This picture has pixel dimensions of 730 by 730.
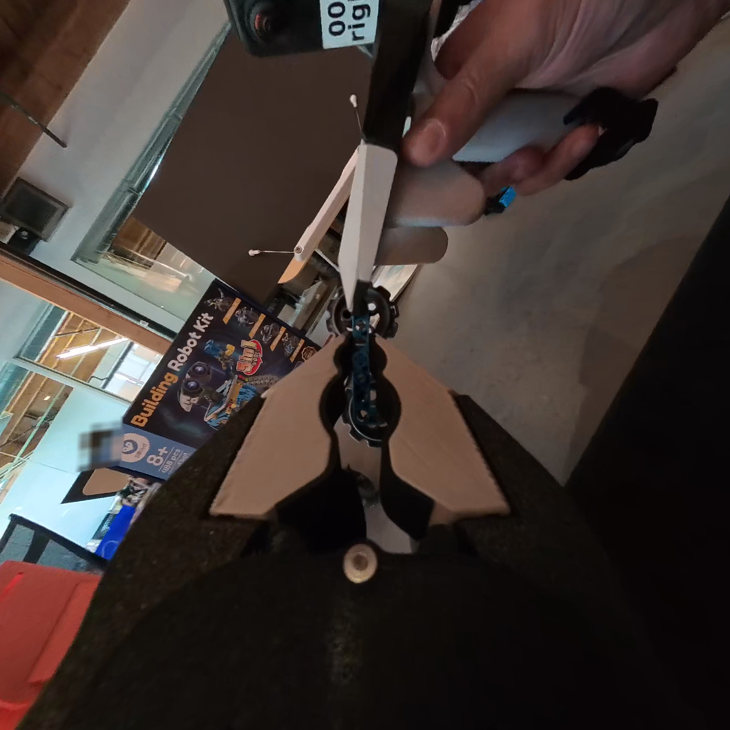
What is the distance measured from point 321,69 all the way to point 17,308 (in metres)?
4.148

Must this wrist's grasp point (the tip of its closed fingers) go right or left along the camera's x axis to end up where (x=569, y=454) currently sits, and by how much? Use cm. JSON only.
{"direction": "right", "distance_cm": 10.2}

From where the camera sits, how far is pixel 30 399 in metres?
3.680

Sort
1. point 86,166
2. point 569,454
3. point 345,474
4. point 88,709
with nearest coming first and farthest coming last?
point 88,709, point 569,454, point 345,474, point 86,166

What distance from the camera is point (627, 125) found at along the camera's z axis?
0.152 meters

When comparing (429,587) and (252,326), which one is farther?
(252,326)

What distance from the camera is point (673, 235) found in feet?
0.542

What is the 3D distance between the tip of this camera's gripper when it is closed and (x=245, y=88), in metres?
0.609

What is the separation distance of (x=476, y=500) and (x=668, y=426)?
0.099 metres

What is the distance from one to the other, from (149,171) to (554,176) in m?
4.511

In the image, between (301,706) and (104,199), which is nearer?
(301,706)

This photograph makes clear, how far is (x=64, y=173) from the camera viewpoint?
2.929 meters

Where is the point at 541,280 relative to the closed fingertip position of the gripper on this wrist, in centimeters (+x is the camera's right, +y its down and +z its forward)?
(13.1, -4.8, 7.4)

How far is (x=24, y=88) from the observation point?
8.778ft

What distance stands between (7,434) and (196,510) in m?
5.669

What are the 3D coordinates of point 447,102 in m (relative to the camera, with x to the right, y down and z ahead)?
(0.033, -0.104, 0.121)

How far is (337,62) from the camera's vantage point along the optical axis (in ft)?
1.641

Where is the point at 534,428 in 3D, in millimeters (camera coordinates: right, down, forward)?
(96, 36, 174)

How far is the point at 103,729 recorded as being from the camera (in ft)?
0.119

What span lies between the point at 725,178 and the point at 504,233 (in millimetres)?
153

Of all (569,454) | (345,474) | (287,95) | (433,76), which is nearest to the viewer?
(433,76)

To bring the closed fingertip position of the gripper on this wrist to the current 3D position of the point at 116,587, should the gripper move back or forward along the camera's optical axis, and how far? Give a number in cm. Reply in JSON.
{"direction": "back", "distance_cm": 10.1}

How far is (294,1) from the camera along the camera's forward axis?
0.151m

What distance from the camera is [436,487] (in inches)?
2.68

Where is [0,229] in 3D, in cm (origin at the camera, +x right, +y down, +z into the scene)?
(-331.1, -123.4, 278.0)

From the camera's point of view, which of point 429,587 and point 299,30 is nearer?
point 429,587

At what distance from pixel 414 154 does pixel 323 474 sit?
0.417ft
